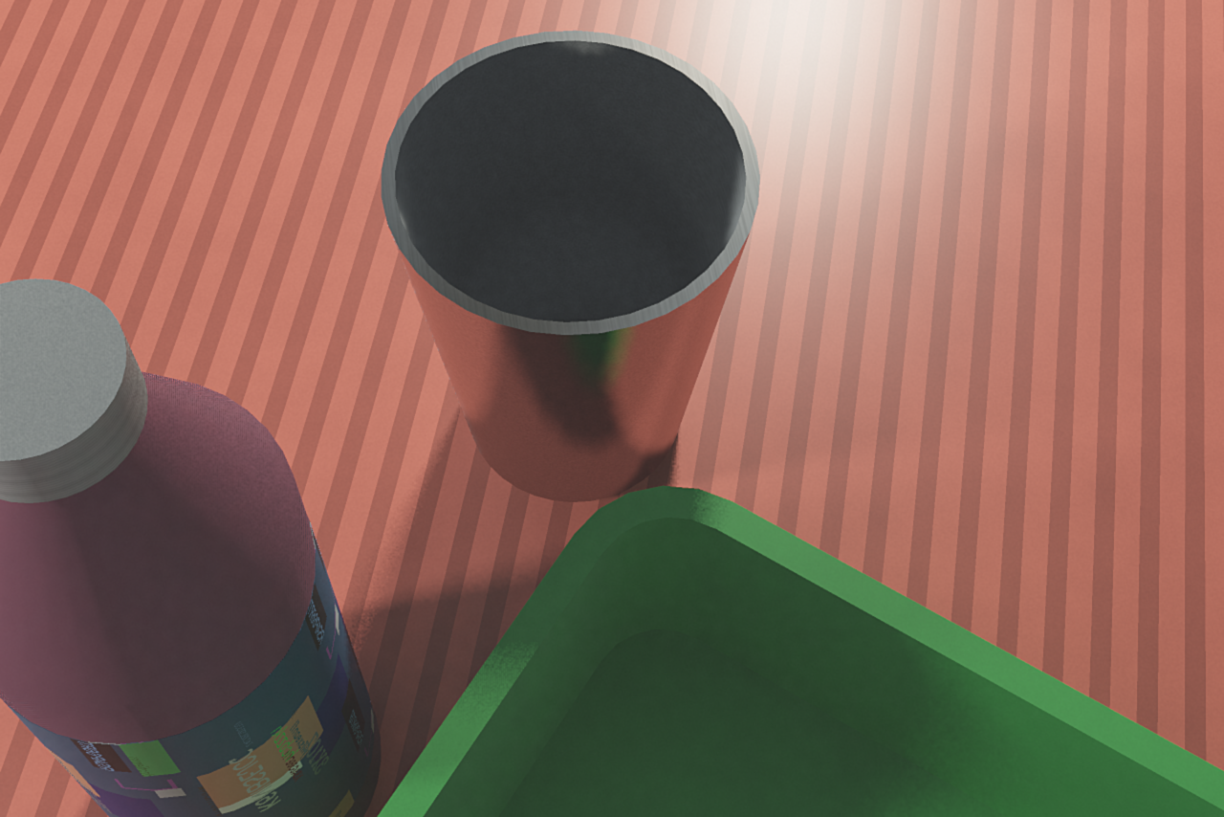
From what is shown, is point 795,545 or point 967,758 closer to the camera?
point 795,545

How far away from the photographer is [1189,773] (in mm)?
323

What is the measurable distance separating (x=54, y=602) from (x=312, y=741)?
84 mm

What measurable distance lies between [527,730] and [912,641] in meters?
0.087

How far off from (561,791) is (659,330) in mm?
116

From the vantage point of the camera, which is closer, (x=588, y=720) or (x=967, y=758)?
(x=967, y=758)

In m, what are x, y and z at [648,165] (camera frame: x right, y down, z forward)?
(0.009, -0.058, 0.394)

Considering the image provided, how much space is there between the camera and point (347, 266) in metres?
0.460

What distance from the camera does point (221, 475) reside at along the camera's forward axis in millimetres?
265

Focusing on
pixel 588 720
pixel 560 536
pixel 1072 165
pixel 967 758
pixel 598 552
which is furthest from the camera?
pixel 1072 165

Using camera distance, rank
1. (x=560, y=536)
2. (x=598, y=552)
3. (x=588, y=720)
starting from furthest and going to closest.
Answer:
(x=560, y=536), (x=588, y=720), (x=598, y=552)

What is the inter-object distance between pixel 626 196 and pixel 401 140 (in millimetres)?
71

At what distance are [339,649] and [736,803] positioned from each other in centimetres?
11.0

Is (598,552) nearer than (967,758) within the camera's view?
Yes

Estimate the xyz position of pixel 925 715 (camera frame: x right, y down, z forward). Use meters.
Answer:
(0.069, 0.067, 0.363)

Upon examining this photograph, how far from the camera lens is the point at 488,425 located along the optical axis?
15.52 inches

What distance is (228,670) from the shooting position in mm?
273

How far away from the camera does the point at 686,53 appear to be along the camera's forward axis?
49.9 centimetres

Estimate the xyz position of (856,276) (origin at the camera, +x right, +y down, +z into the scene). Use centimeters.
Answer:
(6.8, -3.7, 46.0)

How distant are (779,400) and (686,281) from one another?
0.168ft

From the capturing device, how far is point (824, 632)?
14.12 inches

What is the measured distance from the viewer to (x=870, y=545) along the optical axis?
0.419 meters

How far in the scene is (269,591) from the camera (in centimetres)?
27.3
